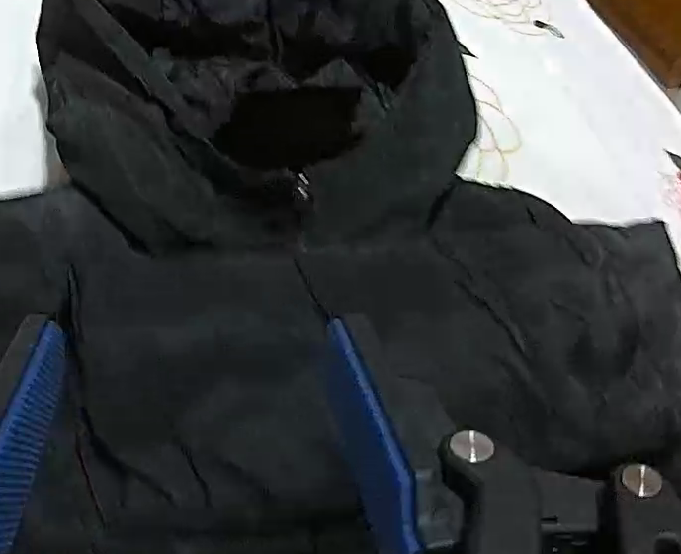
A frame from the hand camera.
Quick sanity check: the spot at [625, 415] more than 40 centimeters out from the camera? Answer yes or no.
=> no
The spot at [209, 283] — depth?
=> about 28.1 centimeters
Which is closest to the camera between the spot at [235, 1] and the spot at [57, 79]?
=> the spot at [57, 79]
